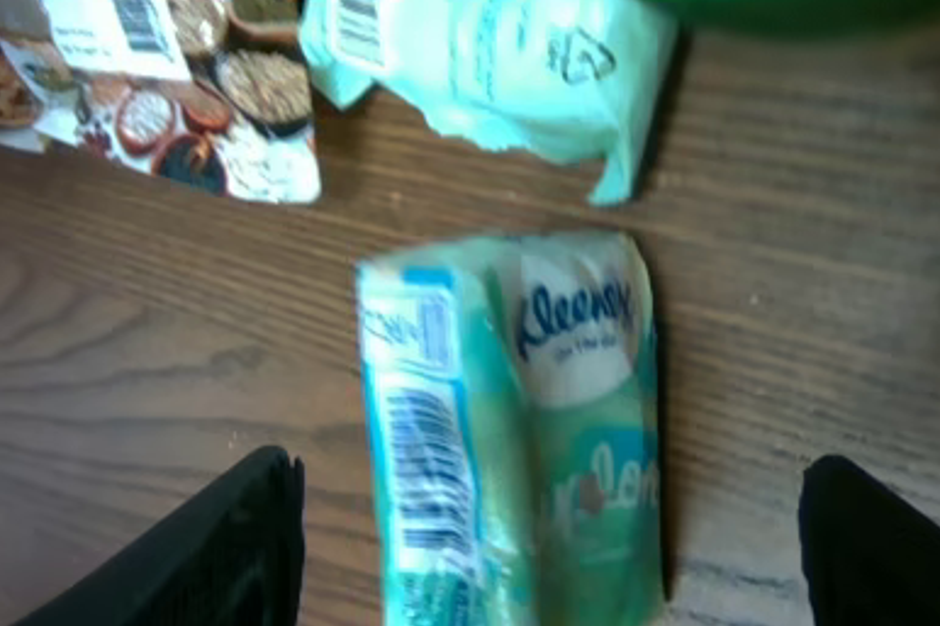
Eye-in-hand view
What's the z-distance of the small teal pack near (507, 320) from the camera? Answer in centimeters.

About 11.3 centimeters

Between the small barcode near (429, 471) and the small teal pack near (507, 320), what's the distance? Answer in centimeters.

About 2.5 centimeters

